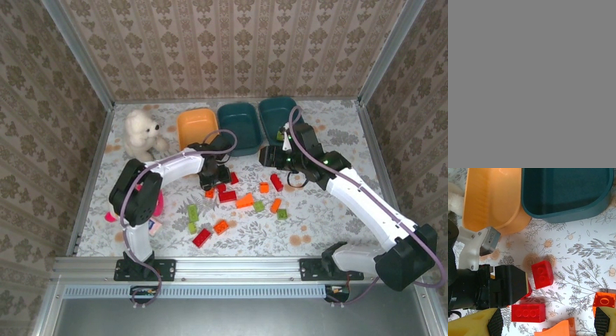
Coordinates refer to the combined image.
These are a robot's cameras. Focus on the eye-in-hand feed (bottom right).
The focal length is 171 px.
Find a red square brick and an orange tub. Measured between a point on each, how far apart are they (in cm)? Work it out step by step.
Red square brick: at (542, 273), depth ~ 31.5 cm
Orange tub: at (494, 185), depth ~ 45.8 cm
Gap across the image ~ 25.7 cm
Depth gap = 45.8 - 31.5 = 14.3 cm
Distance = sqrt(gap across the image**2 + depth gap**2) = sqrt(25.7**2 + 14.3**2) = 29.4 cm
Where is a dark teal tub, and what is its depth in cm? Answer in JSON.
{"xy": [567, 177], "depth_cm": 35.8}
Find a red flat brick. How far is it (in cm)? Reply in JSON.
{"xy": [529, 312], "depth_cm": 30.9}
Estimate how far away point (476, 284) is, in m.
0.237
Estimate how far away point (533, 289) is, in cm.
34.1
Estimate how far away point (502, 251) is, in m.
0.400
